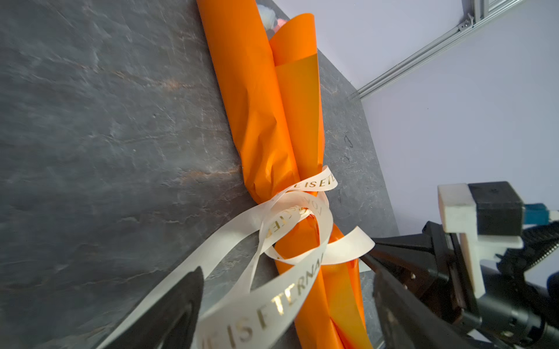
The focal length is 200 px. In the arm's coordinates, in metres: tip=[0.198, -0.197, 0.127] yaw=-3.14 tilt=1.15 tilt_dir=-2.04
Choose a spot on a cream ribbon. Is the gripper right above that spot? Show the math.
Cream ribbon: pixel (299, 211)
Spot straight below the gripper: (281, 285)
Error right in the picture ≈ 0.074 m
Error up in the picture ≈ 0.060 m
Picture right, in the arm's axes = (cos(yaw), sin(yaw)) = (cos(-3.14), sin(-3.14)) = (-1.000, -0.002)
Picture up, in the arm's axes = (-sin(yaw), cos(yaw)) = (0.002, -1.000)
Move = error right × picture right + error up × picture up = 0.074 × (-1.000, -0.002) + 0.060 × (0.002, -1.000) = (-0.074, -0.060) m
Target = tip + move = (0.198, -0.197) + (-0.074, -0.060) = (0.124, -0.257) m
Distance to move = √((-0.074)² + (-0.060)²) = 0.095 m
Lined up (within 0.02 m)? 0.095 ≥ 0.02, so no
